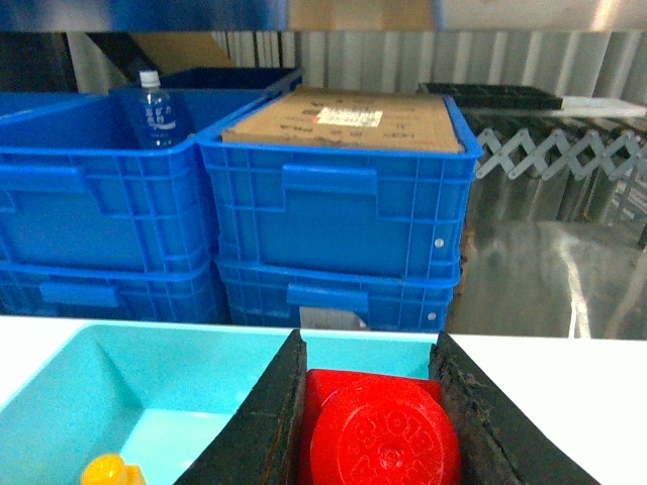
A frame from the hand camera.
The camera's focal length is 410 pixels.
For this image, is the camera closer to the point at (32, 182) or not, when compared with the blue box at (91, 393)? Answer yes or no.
No
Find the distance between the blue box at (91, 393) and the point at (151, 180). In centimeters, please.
roughly 22.4 cm
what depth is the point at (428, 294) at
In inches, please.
19.9 in, roughly.
